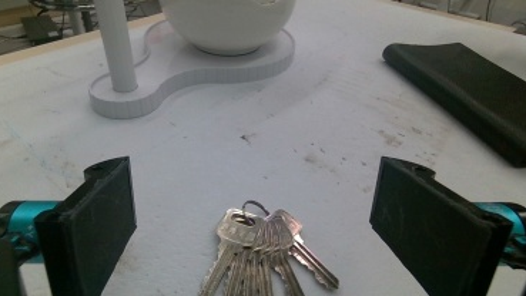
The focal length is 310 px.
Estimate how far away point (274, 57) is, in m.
0.317
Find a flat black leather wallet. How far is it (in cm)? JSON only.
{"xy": [465, 86], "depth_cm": 28.1}
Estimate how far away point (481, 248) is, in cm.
6.3
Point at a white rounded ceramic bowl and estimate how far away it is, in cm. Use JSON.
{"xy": [230, 24], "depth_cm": 27.1}
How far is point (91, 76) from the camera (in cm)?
29.6
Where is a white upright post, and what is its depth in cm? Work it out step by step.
Position in the image: (116, 43)
Edges: (104, 47), (130, 42)
Size in the image = √((130 - 104)² + (47 - 42)²) = 26 px
Actual size ≈ 2.0 cm
Distance = focal length · actual size / size in the image = 310 · 2.0 / 26 = 23.8 cm
